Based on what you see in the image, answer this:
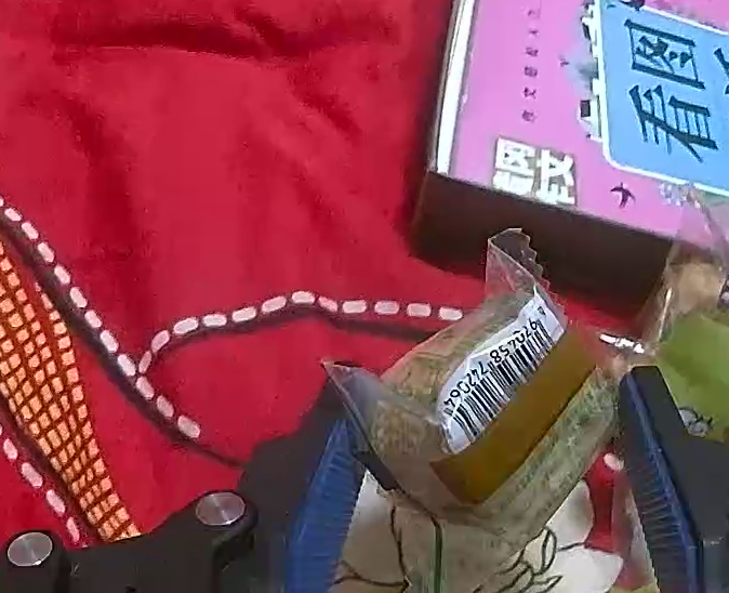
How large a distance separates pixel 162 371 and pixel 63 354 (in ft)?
0.104

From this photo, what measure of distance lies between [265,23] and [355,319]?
13.5 centimetres

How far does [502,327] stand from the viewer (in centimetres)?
10.7

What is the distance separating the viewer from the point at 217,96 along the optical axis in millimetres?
225

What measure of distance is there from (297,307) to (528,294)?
3.19 inches

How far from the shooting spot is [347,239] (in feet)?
0.640

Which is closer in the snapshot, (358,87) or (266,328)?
(266,328)

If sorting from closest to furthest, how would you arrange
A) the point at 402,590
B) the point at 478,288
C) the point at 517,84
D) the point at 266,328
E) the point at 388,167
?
the point at 402,590 < the point at 266,328 < the point at 478,288 < the point at 388,167 < the point at 517,84

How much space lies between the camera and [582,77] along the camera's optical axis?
0.833 feet

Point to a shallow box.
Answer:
(458, 73)

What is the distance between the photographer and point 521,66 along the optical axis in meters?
0.251

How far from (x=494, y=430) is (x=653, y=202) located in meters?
0.164

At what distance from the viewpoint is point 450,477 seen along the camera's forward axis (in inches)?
3.75

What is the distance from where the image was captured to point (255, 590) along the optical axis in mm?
73

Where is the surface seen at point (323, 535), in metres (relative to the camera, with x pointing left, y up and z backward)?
(0.007, -0.033, -0.089)

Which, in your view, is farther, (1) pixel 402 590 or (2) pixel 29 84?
(2) pixel 29 84

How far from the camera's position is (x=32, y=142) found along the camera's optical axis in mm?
199

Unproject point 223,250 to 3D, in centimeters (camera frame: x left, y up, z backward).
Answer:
(4.0, 1.2, -18.4)

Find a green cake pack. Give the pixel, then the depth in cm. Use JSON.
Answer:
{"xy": [495, 410], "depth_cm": 9.9}
